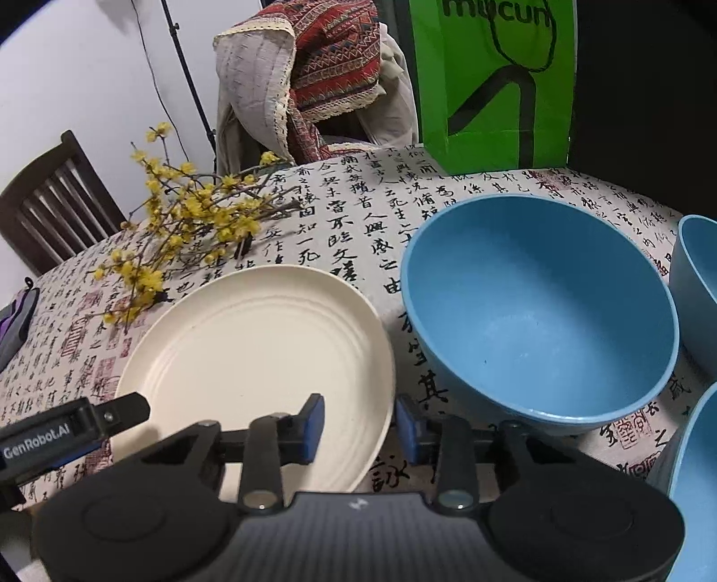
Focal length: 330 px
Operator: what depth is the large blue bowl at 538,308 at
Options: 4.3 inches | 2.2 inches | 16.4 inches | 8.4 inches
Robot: 8.4 inches
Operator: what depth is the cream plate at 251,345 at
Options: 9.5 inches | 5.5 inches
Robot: 9.5 inches
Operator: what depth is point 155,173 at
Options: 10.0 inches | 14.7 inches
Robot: 10.0 inches
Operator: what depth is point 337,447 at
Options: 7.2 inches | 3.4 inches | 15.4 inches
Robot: 7.2 inches
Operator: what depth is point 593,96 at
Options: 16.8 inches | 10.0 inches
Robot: 10.0 inches
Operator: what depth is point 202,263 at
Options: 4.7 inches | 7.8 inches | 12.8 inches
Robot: 12.8 inches
